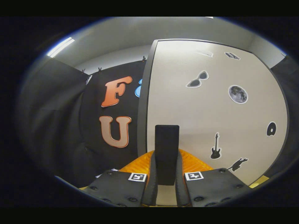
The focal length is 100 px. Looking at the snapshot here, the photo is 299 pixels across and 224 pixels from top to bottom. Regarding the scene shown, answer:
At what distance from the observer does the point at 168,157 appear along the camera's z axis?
0.12m

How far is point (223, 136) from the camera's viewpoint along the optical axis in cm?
14.7

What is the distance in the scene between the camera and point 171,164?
0.11 m

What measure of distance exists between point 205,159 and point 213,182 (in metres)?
0.12

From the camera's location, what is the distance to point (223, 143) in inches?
5.65

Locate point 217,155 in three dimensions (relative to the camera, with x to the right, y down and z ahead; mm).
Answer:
(122, 93, 141)

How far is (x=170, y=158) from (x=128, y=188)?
0.08 m

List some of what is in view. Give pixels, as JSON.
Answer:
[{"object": "door", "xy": [213, 118]}, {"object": "dark handle", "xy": [166, 149]}]

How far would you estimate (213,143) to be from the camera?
0.491 ft

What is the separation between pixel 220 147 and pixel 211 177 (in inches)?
4.79

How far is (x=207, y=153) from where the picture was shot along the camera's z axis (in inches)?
5.82

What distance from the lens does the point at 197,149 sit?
15.5cm

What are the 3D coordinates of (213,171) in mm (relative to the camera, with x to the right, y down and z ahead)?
(54, 60, 61)

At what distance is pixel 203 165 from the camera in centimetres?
8.2
